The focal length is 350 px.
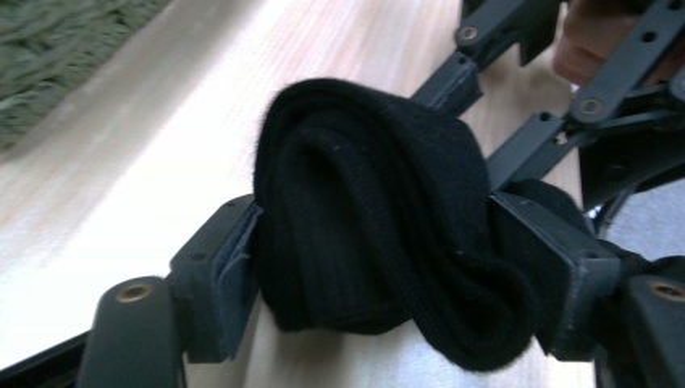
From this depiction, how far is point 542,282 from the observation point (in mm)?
70

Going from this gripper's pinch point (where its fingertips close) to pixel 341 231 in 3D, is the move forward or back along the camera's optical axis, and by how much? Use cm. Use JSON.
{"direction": "back", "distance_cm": 3.7}

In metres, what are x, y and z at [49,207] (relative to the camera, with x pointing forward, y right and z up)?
(0.091, -0.076, -0.004)

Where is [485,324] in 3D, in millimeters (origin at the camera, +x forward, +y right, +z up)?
(69, 29, -26)

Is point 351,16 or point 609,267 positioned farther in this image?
point 351,16

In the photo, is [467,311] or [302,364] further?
[302,364]

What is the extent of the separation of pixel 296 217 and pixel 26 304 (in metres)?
0.067

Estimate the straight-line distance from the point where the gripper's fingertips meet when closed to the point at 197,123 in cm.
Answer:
6.6

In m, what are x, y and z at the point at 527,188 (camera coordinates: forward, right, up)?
(0.102, 0.055, 0.001)

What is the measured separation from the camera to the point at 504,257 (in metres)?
0.082

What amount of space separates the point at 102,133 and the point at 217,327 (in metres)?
0.076

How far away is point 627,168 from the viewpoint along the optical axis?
0.334 metres

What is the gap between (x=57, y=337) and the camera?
80 mm

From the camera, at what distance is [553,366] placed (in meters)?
0.120

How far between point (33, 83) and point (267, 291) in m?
0.082

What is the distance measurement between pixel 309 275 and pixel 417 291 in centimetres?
2.2

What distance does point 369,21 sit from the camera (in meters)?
0.172

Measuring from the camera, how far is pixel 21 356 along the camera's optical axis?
0.252 feet

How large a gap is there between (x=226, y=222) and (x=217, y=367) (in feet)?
0.128

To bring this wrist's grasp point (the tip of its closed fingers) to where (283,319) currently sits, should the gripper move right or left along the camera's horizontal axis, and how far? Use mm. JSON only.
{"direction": "left", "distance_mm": 24}

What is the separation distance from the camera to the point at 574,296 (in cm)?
6.2

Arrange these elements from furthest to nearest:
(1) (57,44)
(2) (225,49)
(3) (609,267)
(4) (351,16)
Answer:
(4) (351,16), (2) (225,49), (1) (57,44), (3) (609,267)

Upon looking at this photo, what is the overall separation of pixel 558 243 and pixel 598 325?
1.6 cm

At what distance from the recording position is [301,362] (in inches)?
3.76

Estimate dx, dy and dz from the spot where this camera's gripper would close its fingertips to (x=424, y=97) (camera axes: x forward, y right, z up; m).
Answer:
(0.010, 0.018, 0.040)

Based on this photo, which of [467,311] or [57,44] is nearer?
[467,311]

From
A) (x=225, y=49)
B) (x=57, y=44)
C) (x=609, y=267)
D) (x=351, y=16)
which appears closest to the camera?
(x=609, y=267)
